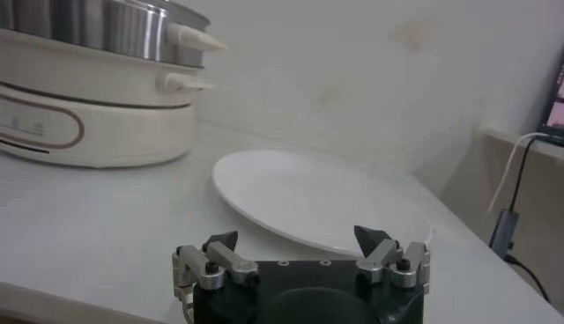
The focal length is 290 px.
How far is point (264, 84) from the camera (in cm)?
72.6
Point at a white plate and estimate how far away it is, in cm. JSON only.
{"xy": [306, 195], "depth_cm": 44.3}
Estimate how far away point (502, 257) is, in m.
0.529
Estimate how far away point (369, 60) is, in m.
0.699
